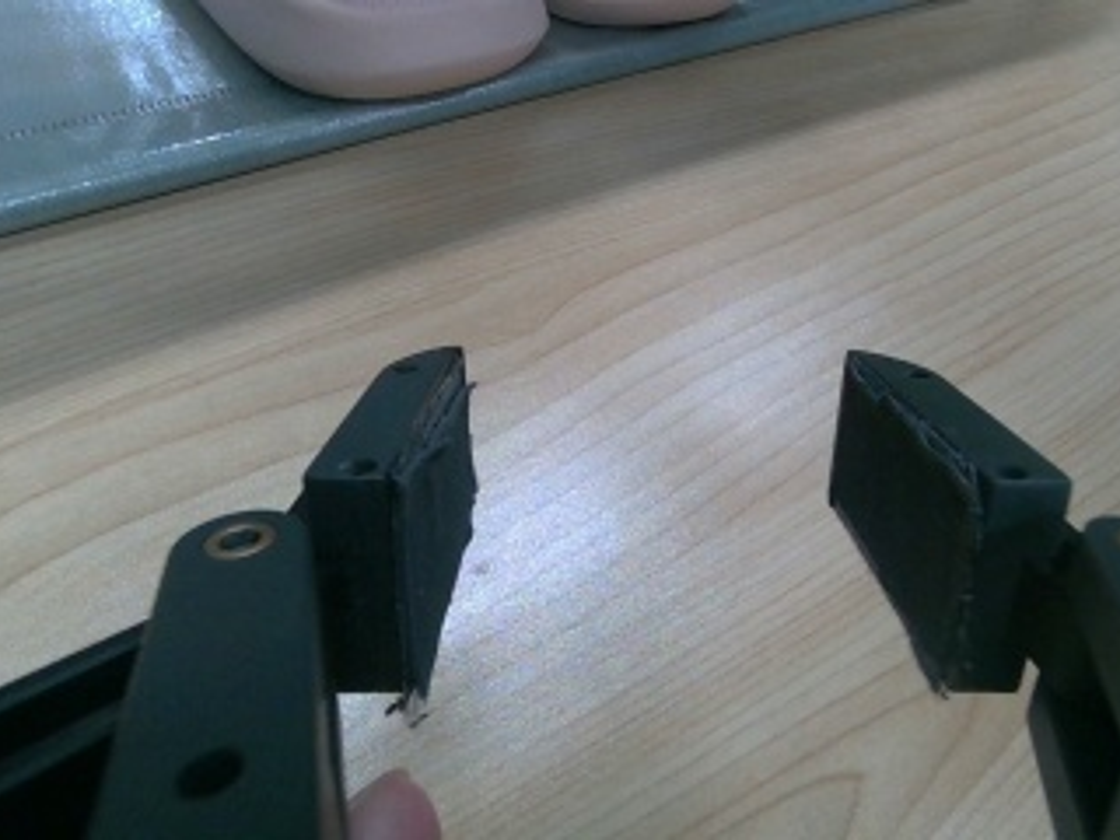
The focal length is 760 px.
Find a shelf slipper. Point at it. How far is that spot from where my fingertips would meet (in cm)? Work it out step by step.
Where the fingertips would meet: at (639, 387), depth ≈ 10.8 cm
Shelf slipper: at (344, 47), depth ≈ 18.7 cm
Ahead = object depth − fingertip depth = 18.7 − 10.8 = 7.9 cm
Right of the fingertips ≈ -6.9 cm
Down from the fingertips ≈ -8.8 cm
Total distance = √(ahead² + right² + down²) = √(7.9² + (-6.9)² + (-8.8)²) = 13.7 cm
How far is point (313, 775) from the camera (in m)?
0.050
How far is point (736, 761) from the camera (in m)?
0.148
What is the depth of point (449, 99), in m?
0.215
